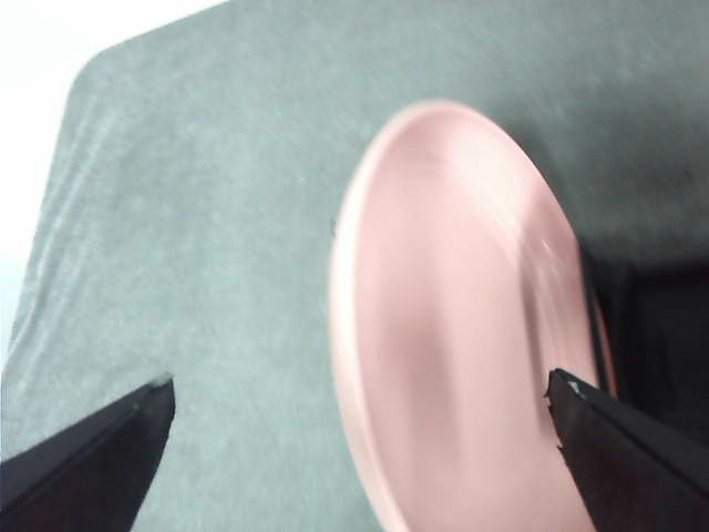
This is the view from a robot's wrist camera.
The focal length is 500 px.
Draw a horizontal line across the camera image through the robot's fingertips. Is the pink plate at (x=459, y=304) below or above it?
In the camera image, the pink plate at (x=459, y=304) is above the robot's fingertips.
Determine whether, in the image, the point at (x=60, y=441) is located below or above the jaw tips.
In the image, the point at (x=60, y=441) is below the jaw tips.
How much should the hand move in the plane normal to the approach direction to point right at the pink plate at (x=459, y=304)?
Go 44 millimeters right and 27 millimeters down.
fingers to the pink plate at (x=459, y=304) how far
I estimate 119 millimeters.
